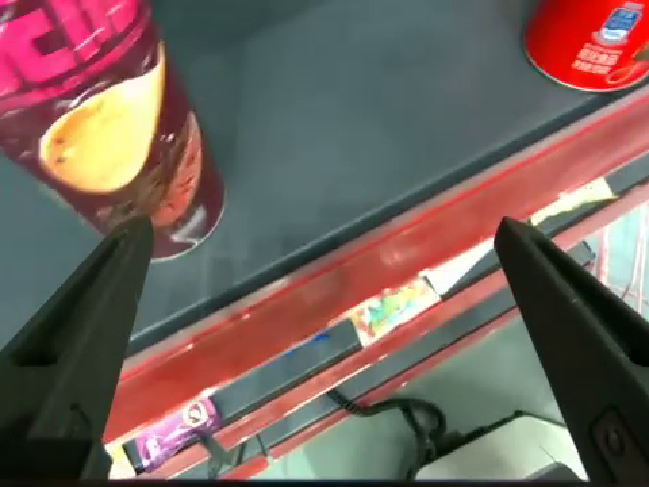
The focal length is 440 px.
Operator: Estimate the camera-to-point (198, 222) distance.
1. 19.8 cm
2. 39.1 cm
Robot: 1.
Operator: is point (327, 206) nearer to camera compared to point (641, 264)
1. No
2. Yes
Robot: 2.
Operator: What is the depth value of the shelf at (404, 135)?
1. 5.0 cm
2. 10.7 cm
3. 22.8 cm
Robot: 3.
